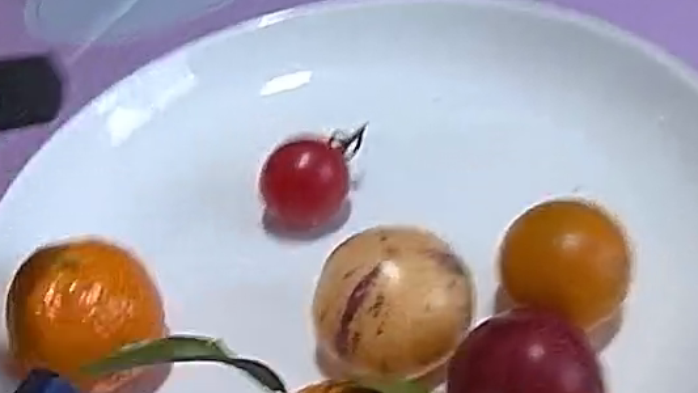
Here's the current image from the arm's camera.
the white plate at 689,130 is the destination; in depth from the camera, the red plum at 528,388 goes farther
Along the image's vertical axis, the orange tomato at 565,263 is displaced from the red plum at 528,388 in this direction: up.
Left/right direction to push the white plate at 689,130 to the cherry tomato at 305,178: left.
Judged by distance to the camera, the cherry tomato at 305,178 versus the red plum at 528,388 is farther.
To reach the striped pepino melon at 394,303, the orange tomato at 565,263 would have to move horizontally in the image, toward the left.
From the camera's view, relative to the striped pepino melon at 394,303, the red plum at 528,388 is on the right.
